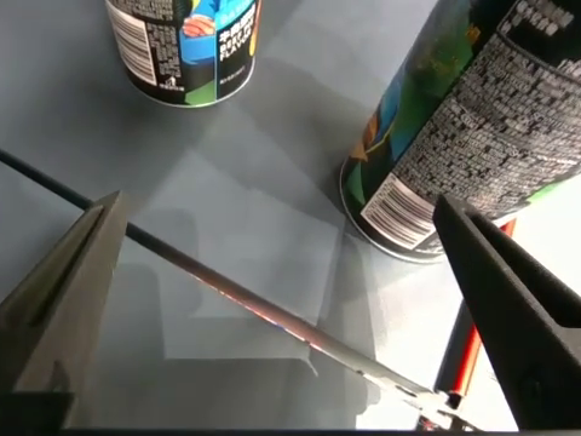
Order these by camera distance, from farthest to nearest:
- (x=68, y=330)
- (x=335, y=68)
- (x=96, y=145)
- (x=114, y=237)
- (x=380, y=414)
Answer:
(x=335, y=68) → (x=96, y=145) → (x=380, y=414) → (x=114, y=237) → (x=68, y=330)

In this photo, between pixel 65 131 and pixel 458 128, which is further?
pixel 65 131

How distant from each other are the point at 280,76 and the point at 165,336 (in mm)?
139

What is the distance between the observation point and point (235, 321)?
0.153m

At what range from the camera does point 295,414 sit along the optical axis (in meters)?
0.141

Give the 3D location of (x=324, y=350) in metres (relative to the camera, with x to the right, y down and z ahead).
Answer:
(0.013, 0.050, 0.152)

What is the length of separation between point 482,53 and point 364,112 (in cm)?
10.6

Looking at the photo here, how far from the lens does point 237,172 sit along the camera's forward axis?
7.12 inches

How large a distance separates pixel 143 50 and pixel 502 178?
144mm

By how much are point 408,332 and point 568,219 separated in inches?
4.06

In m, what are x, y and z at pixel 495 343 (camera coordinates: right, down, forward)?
(0.049, 0.030, 0.100)

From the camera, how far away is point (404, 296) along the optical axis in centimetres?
16.6

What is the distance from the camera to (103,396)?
13.5 cm

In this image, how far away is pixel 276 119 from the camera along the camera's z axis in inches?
7.73

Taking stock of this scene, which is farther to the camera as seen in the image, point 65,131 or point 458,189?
point 65,131

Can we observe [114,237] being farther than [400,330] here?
No

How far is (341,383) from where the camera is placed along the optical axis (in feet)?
0.485

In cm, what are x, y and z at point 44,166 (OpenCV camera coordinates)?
(-11.0, -2.3, 16.9)

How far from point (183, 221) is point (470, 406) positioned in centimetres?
13.3

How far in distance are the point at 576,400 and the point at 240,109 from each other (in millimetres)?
166

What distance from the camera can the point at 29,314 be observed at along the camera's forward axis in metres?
0.073

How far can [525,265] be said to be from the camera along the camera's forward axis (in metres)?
0.101

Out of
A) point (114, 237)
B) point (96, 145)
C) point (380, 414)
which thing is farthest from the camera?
point (96, 145)
